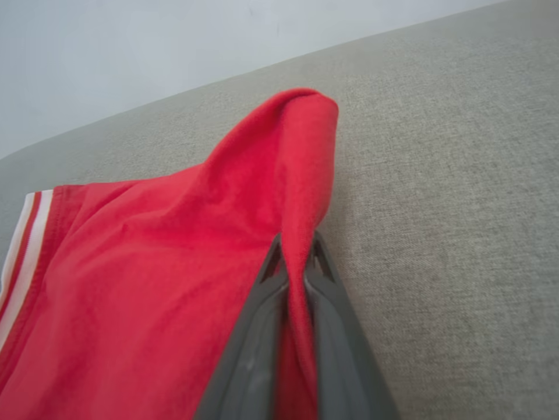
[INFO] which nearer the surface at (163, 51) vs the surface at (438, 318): The surface at (438, 318).
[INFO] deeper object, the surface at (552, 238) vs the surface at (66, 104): The surface at (66, 104).
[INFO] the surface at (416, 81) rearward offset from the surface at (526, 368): 11.1 cm.
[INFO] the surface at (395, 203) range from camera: 13.8 cm.
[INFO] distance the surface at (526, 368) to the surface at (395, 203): 8.1 cm.
